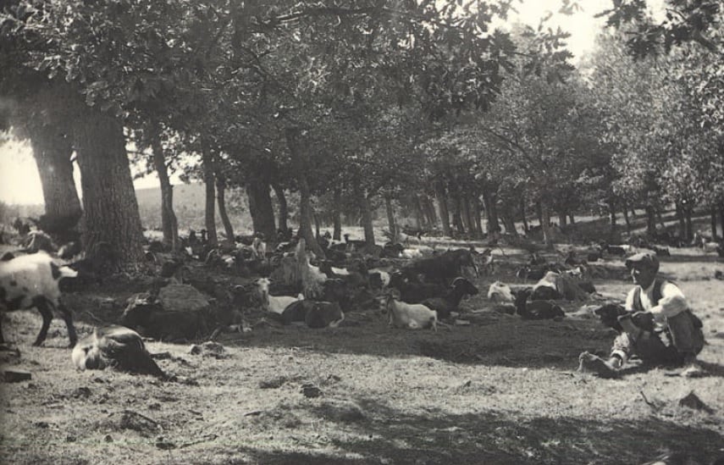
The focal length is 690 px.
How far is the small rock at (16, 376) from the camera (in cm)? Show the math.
Edges: (0, 375), (31, 377)
Physical size ≈ 29.5 cm
Apparent size = √((31 - 0)² + (377 - 375)²) = 31 px
Depth = focal length × physical size / apparent size = 690 × 29.5 / 31 = 656.6 cm
